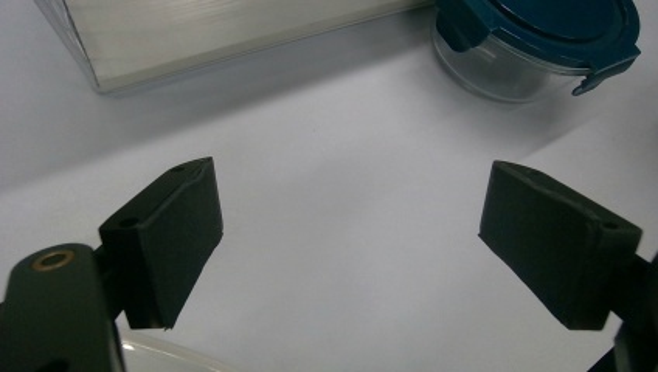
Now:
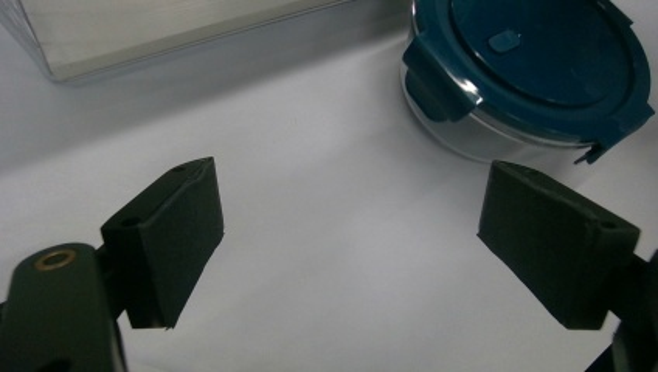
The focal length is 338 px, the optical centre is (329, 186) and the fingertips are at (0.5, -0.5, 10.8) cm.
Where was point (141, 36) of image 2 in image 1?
[179, 52]
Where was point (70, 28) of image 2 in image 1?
[116, 45]
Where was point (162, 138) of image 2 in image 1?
[193, 144]
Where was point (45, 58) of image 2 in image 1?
[94, 72]
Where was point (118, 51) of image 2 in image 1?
[158, 66]
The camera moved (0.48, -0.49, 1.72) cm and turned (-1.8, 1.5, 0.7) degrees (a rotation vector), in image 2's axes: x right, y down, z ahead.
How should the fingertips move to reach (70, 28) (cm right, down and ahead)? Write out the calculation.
In image 1: (116, 45)
Lens distortion: small
Without the rotation = (116, 45) rotated by (1.8, -1.5, -0.7) degrees = (99, 33)
Shift in x = 99 - 70 = 29 px
Pixels from centre = 99 - 329 = -230 px
Depth = (focal length * move right - pixels from centre * move ahead) / shift = (338 * 0.48 - (-230) * 1.72) / 29 = (162.24 - (-395.6)) / 29 = 557.84 / 29 = 19.2 cm
Right of the camera ~ -14.9 cm
Down from the camera ~ -9.1 cm
From the fingertips = (right, down, depth) - fingertips = (-14.9, -9.1, 19.2) - (0.5, -0.5, 10.8) = (-15.4, -8.6, 8.4) cm
Would the fingertips close on that exact spot? no
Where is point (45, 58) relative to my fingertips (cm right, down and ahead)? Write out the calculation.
In image 1: (94, 72)
Lens distortion: small
Without the rotation = (94, 72) rotated by (1.8, -1.5, -0.7) degrees = (76, 61)
Shift in x = 76 - 45 = 31 px
Pixels from centre = 76 - 329 = -253 px
Depth = (focal length * move right - pixels from centre * move ahead) / shift = (338 * 0.48 - (-253) * 1.72) / 31 = (162.24 - (-435.16)) / 31 = 597.4 / 31 = 19.3 cm
Right of the camera ~ -16.4 cm
Down from the camera ~ -7.4 cm
From the fingertips = (right, down, depth) - fingertips = (-16.4, -7.4, 19.3) - (0.5, -0.5, 10.8) = (-16.9, -6.9, 8.5) cm
Would the fingertips close on that exact spot? no
